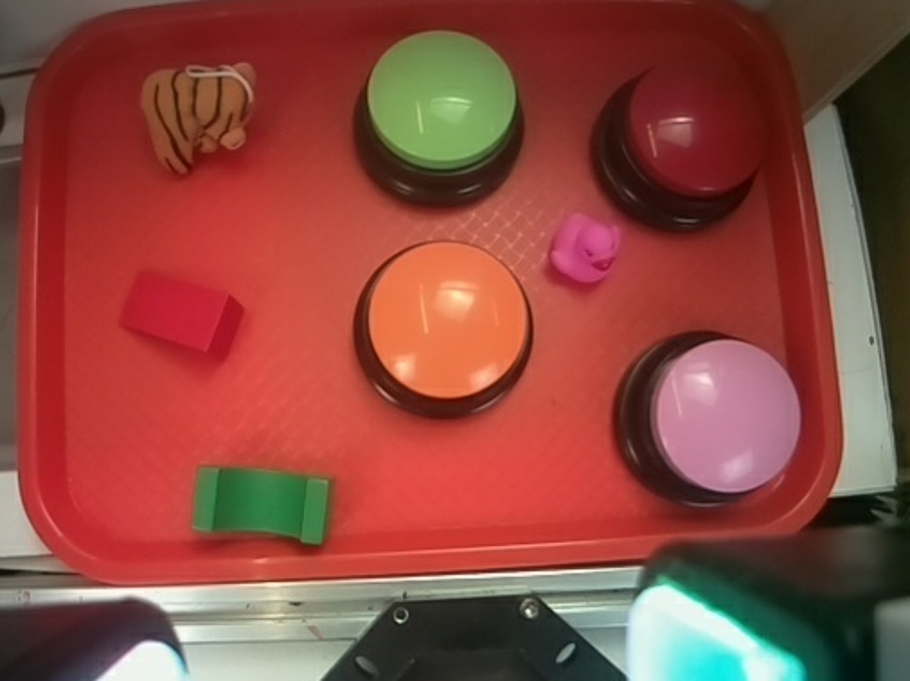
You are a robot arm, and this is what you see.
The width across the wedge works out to 3.2 cm.
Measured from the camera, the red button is 27.7 cm away.
